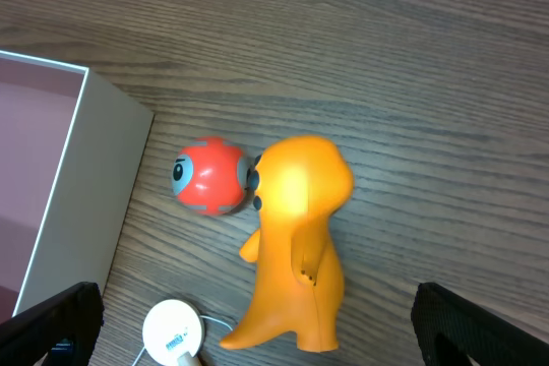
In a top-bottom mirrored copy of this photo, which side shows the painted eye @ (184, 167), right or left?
left
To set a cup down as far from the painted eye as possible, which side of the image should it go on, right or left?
right
